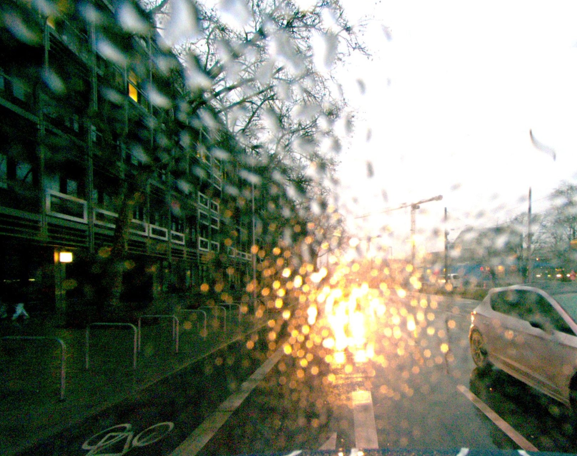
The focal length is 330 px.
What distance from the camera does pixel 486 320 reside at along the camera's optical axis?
15.1 feet

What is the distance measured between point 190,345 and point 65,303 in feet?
41.1

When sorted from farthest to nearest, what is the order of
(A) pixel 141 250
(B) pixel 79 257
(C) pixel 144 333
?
(B) pixel 79 257 → (A) pixel 141 250 → (C) pixel 144 333

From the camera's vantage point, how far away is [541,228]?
51.0 metres

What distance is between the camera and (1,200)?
16.0m

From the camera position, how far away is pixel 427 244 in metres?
40.3

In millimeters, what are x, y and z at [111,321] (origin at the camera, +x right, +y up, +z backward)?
(-5857, -3301, -12243)

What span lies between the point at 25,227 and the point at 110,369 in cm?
1258

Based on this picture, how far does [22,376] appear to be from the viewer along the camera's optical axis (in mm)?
6693

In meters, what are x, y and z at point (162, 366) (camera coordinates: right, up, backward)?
(-2.55, -2.91, -7.09)

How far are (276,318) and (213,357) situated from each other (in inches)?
314

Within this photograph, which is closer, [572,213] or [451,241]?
[451,241]

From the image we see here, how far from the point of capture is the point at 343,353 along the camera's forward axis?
7195 mm

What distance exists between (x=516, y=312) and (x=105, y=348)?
9571 millimetres

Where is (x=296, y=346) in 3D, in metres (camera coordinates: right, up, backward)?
(0.23, -3.13, -8.38)

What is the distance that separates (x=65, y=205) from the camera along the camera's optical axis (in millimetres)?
19046

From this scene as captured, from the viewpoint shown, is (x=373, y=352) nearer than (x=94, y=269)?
Yes

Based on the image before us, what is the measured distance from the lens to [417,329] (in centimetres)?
976

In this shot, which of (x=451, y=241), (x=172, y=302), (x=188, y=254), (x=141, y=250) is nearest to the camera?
(x=141, y=250)

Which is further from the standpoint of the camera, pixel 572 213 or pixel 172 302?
pixel 572 213

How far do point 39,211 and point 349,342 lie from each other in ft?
47.7

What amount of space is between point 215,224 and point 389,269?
4489 centimetres

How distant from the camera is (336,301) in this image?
20.8 meters
